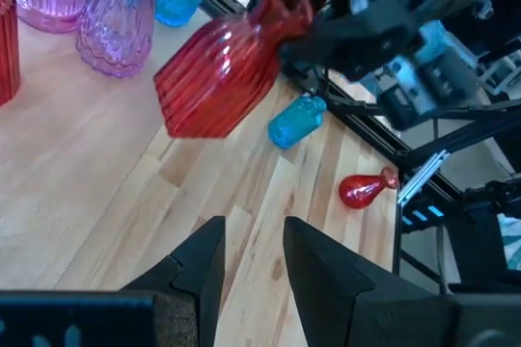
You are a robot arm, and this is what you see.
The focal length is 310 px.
Prompt: Which direction along the image's vertical axis must the gripper shift to point at the pink vase at <116, 29>?
Response: Up

Prompt: how far ahead along the gripper direction is the pink vase at <116, 29>
(in cm)
Response: 19.5 centimeters

Prompt: How far apart sideways are the gripper tips and the pink vase at <116, 29>, and in what direction? (in cm)
Response: Left by 10.9 centimeters

